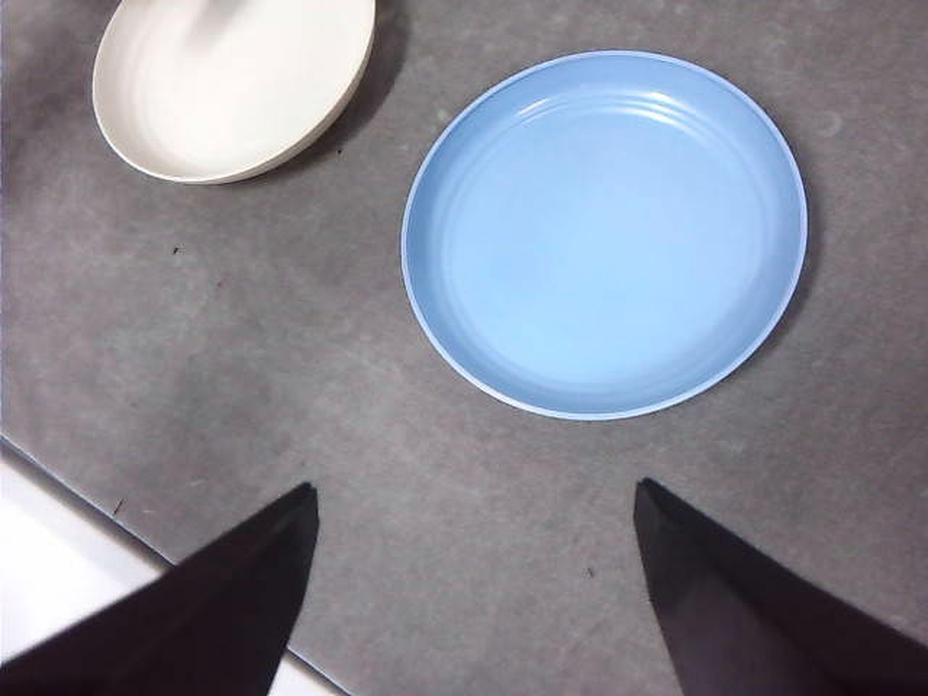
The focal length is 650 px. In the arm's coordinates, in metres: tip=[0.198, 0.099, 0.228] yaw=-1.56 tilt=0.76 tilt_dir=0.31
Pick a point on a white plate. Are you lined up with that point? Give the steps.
White plate: at (232, 81)
Where the gripper would land, going straight down: (593, 553)
Gap right in the picture ~ -0.216 m
Gap up in the picture ~ 0.297 m
Picture right, in the arm's axes = (cos(yaw), sin(yaw)) = (cos(-1.56), sin(-1.56)) = (0.011, -1.000)
Picture up, in the arm's axes = (-sin(yaw), cos(yaw)) = (1.000, 0.011)
Move = gap right * picture right + gap up * picture up = -0.216 * (0.011, -1.000) + 0.297 * (1.000, 0.011) = (0.295, 0.219) m
New position = tip + move = (0.198, 0.099) + (0.295, 0.219) = (0.493, 0.318) m
Distance to move = sqrt(0.295**2 + 0.219**2) = 0.367 m
Lined up (within 0.02 m)? 0.367 >= 0.02, so no
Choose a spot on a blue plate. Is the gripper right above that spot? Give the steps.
Blue plate: at (606, 232)
Where the gripper would land, going straight down: (593, 553)
Gap right in the picture ~ 0.018 m
Gap up in the picture ~ 0.163 m
Picture right, in the arm's axes = (cos(yaw), sin(yaw)) = (cos(-1.56), sin(-1.56)) = (0.011, -1.000)
Picture up, in the arm's axes = (-sin(yaw), cos(yaw)) = (1.000, 0.011)
Move = gap right * picture right + gap up * picture up = 0.018 * (0.011, -1.000) + 0.163 * (1.000, 0.011) = (0.163, -0.016) m
New position = tip + move = (0.198, 0.099) + (0.163, -0.016) = (0.361, 0.083) m
Distance to move = sqrt(0.163**2 + (-0.016)**2) = 0.164 m
Lined up (within 0.02 m)? 0.164 >= 0.02, so no
